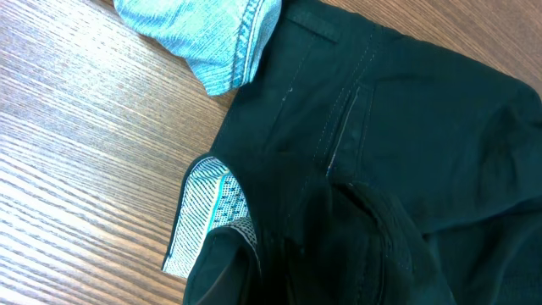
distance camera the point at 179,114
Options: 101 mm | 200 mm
200 mm

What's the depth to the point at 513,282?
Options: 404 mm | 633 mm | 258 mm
258 mm

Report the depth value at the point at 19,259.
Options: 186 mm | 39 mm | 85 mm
186 mm

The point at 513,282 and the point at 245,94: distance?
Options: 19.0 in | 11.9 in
11.9 in

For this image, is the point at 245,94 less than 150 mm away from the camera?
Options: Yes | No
No

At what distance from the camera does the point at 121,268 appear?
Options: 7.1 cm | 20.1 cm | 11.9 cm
20.1 cm

